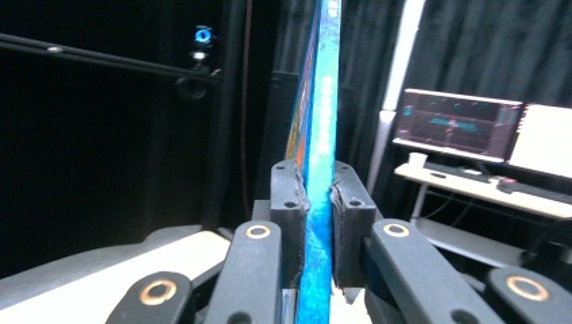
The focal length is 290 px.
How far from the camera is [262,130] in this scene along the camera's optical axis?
1.842m

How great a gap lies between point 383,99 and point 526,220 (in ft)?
3.568

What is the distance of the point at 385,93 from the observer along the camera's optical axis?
6.481ft

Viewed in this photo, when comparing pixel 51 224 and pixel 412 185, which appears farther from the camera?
pixel 412 185

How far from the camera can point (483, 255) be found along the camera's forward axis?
160.4 centimetres

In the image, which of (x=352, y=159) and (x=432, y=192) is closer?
(x=432, y=192)

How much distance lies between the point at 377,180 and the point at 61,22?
187.2 cm

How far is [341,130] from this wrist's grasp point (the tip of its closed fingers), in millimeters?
2020

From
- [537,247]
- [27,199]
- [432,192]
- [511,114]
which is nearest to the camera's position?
[27,199]

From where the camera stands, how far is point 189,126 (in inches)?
62.11

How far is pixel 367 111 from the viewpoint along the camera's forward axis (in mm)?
2101

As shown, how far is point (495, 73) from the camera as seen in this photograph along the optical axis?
174.0cm

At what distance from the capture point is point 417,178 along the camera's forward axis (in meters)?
1.481

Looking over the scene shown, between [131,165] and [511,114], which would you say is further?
[511,114]

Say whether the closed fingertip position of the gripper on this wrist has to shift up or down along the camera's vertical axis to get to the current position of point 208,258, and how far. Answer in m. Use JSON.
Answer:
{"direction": "down", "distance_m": 0.202}

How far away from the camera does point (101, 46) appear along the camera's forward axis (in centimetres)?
116.9

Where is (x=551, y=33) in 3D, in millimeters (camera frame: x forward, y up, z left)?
(1610, 709, -1463)

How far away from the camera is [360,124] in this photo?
214.7 centimetres

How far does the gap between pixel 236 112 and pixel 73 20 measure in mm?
820

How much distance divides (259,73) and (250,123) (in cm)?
29.5

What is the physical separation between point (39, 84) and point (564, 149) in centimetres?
239.6

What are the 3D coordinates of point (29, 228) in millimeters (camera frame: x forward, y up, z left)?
(1150, -265, 1014)

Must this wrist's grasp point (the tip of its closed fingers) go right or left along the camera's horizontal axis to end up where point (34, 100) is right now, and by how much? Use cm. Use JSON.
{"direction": "left", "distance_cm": 92.2}

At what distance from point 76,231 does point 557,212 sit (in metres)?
2.138

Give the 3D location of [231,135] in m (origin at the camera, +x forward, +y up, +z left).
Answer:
(1.687, 0.150, 0.311)

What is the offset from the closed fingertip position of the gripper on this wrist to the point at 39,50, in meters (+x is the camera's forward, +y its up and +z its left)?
(0.870, 0.382, 0.838)

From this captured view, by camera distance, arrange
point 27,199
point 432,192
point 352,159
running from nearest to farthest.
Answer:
point 27,199 → point 432,192 → point 352,159
